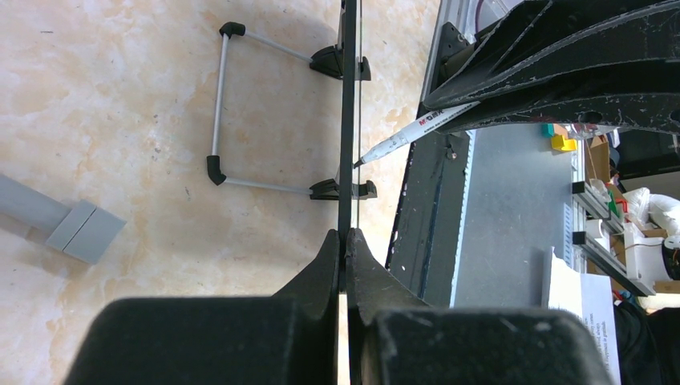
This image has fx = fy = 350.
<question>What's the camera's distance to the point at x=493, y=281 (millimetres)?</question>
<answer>It's roughly 533mm from the lens.</answer>
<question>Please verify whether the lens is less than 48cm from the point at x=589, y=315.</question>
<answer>No.</answer>
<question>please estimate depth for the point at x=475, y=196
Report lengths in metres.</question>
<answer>0.543m.</answer>
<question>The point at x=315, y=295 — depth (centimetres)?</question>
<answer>That's 8.0cm.</answer>
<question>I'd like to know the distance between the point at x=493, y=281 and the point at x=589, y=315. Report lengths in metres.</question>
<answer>Approximately 0.314m.</answer>
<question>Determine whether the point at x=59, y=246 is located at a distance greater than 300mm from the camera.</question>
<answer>No.</answer>
